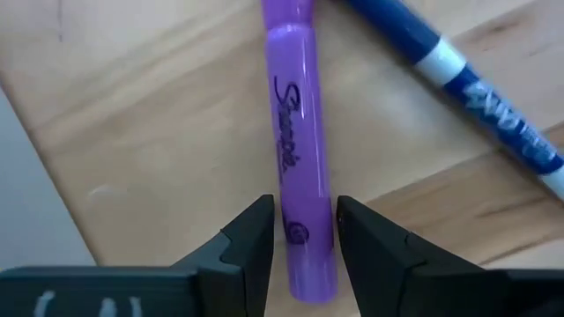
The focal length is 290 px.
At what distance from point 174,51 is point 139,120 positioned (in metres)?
0.028

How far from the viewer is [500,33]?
94 millimetres

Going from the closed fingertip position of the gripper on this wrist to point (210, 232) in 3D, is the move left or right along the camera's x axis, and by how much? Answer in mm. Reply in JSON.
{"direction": "left", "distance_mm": 39}

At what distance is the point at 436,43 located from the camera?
0.087 m

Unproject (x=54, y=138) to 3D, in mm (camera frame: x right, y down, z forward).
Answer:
(-86, -8, 106)

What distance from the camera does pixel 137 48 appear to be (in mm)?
99

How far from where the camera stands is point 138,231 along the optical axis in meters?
0.113

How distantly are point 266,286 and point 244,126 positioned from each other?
54mm

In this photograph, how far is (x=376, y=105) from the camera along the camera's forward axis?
100mm

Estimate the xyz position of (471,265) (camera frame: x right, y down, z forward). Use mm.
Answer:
(41, 23, 61)

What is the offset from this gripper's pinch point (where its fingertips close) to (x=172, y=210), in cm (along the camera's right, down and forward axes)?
(-5.3, 0.0, 0.1)

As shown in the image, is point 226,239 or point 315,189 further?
point 315,189

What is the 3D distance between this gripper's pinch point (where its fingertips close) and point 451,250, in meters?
0.057

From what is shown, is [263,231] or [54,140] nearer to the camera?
[263,231]

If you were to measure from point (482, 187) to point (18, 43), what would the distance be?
0.175m

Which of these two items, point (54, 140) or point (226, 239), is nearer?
point (226, 239)

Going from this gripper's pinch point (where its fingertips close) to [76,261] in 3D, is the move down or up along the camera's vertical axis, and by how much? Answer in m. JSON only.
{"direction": "down", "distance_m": 0.021}

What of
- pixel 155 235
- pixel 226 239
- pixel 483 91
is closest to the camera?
pixel 226 239

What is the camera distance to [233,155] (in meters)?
0.106

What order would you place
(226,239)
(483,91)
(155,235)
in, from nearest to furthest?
(226,239) < (483,91) < (155,235)

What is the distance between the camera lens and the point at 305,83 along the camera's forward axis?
0.296ft

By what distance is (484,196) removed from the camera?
0.105m

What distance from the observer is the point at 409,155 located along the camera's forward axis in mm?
103

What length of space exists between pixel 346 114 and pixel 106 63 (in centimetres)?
8.7

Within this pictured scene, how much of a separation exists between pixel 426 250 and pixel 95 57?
0.120 m

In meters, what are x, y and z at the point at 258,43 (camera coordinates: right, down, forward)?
(-0.009, -0.040, 0.098)

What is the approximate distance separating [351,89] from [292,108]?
0.078 feet
